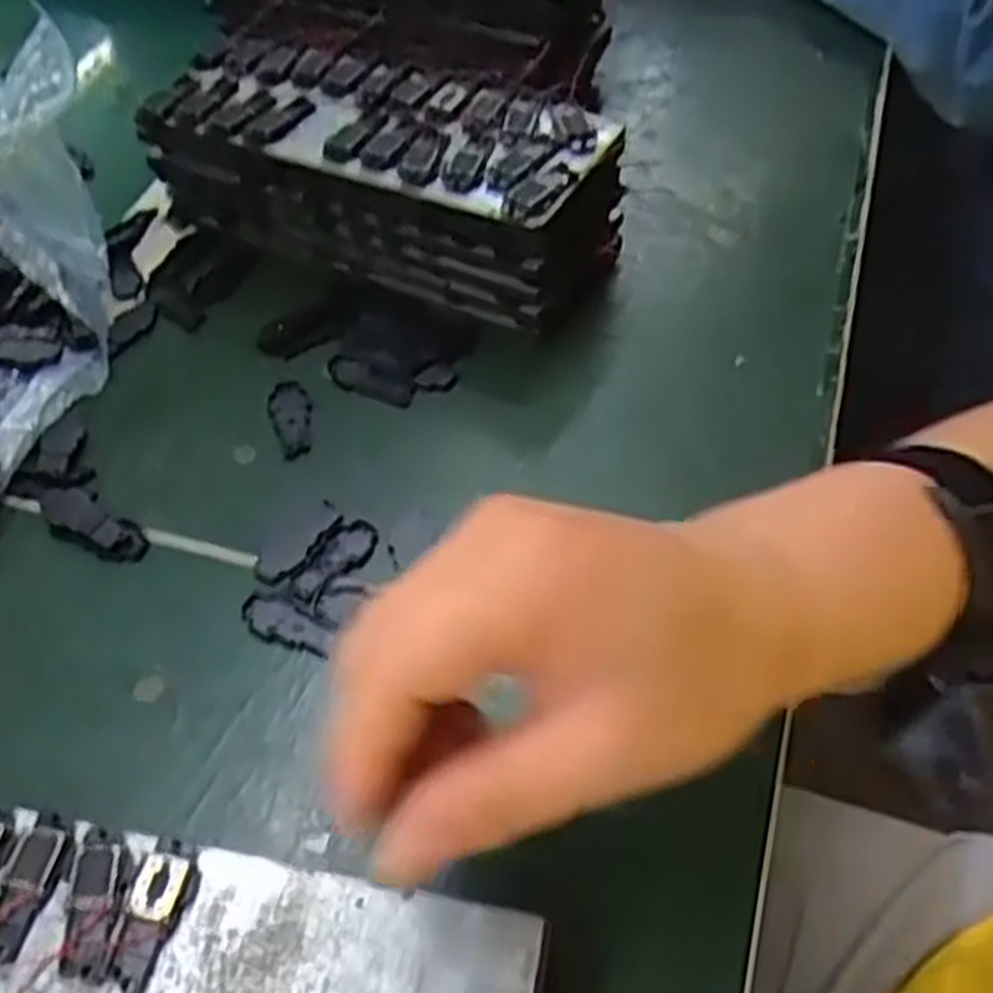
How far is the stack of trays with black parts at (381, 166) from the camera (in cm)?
46.4
